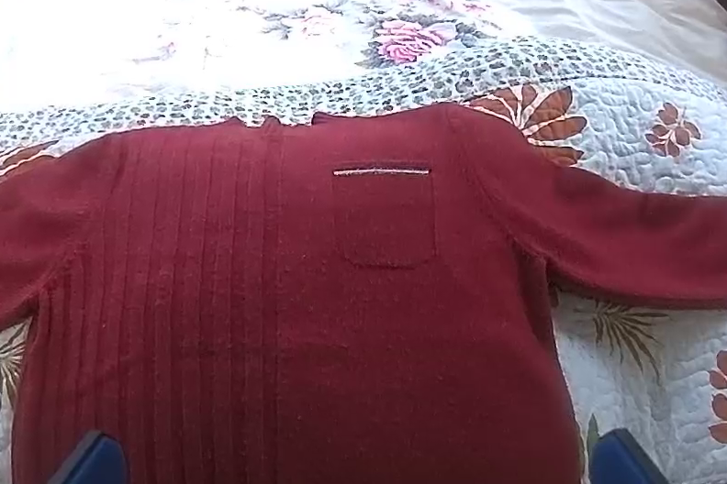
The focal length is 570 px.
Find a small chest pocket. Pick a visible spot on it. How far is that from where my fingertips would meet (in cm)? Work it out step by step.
Where the fingertips would meet: pixel (366, 437), depth ≈ 12.9 cm
Small chest pocket: pixel (384, 203), depth ≈ 48.7 cm
Ahead = object depth − fingertip depth = 48.7 − 12.9 = 35.8 cm
Right of the fingertips ≈ 1.9 cm
Down from the fingertips ≈ -10.4 cm
Total distance = √(ahead² + right² + down²) = √(35.8² + 1.9² + (-10.4)²) = 37.3 cm
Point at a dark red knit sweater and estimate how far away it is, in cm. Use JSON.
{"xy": [302, 323], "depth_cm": 43.0}
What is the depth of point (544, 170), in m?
0.56
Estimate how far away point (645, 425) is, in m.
0.50
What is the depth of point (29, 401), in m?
0.41
